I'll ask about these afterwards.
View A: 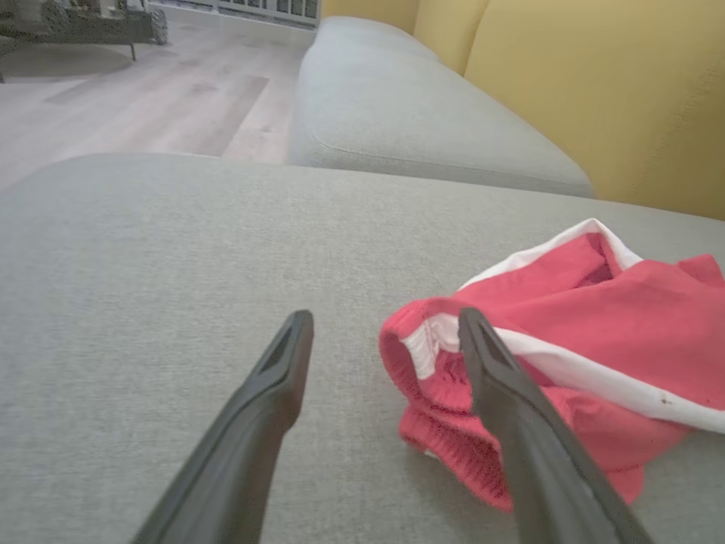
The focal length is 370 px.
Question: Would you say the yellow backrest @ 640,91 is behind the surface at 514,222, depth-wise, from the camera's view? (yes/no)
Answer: yes

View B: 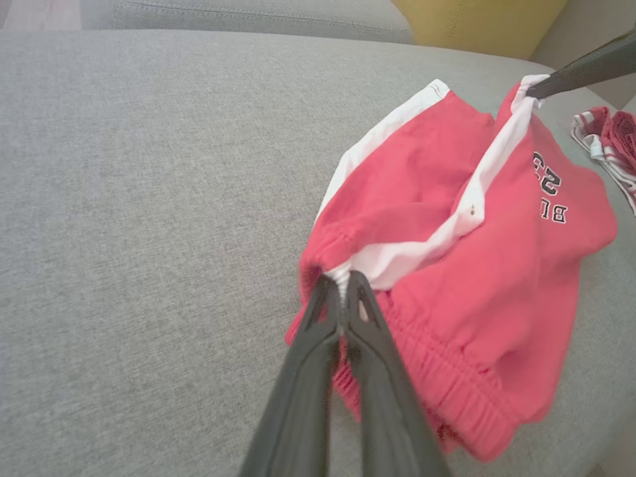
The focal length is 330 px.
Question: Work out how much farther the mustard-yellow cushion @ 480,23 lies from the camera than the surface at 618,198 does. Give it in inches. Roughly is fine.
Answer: 11

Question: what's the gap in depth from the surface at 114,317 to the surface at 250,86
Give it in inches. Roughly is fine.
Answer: 5

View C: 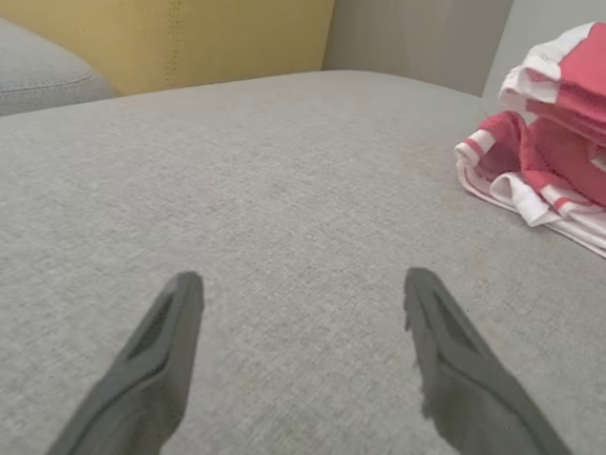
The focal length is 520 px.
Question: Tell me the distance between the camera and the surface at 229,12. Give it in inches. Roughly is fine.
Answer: 22

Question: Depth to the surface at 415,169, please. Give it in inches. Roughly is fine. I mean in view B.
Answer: 8

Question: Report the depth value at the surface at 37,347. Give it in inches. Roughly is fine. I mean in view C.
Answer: 5

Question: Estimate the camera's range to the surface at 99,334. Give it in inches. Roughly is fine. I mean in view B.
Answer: 5

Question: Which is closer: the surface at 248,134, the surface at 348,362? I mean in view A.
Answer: surface at 348,362

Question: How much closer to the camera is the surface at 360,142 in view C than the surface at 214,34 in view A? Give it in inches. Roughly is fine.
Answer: 94

